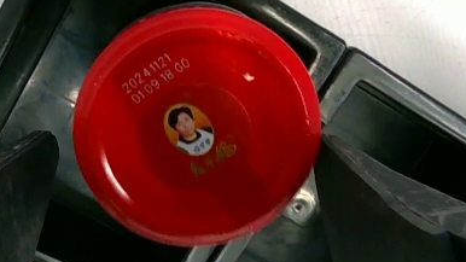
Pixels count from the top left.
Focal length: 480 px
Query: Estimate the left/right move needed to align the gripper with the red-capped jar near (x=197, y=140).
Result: right by 0.5 cm
